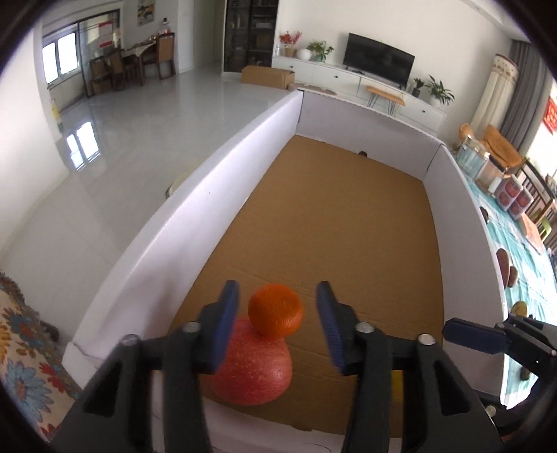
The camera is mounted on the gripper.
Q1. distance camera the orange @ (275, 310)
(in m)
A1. 0.098 m.

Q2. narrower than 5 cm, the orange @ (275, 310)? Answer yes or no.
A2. Yes.

